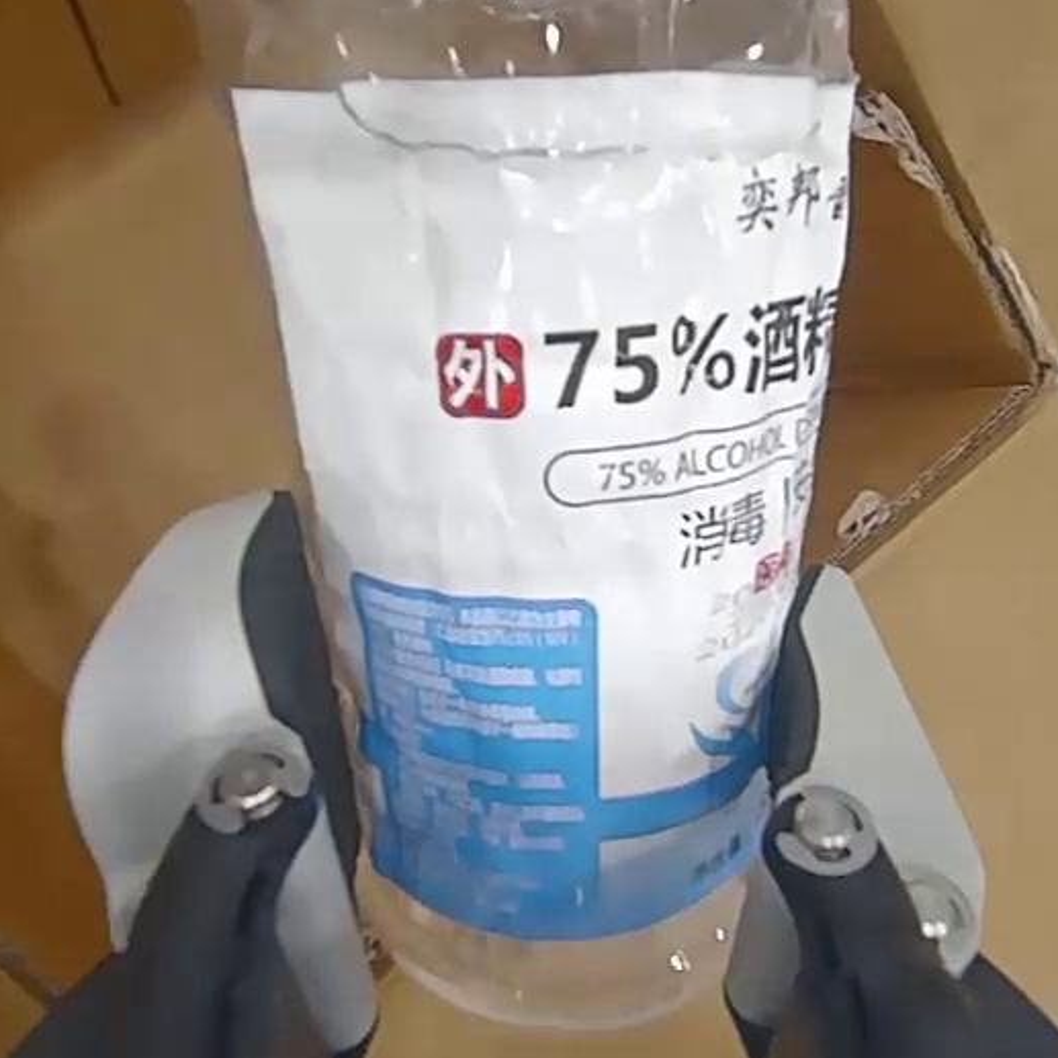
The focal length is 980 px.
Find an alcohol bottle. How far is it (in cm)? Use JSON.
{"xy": [522, 113], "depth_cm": 7.6}
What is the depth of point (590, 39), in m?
0.08
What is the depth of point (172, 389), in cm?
34.4
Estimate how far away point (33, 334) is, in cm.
32.8
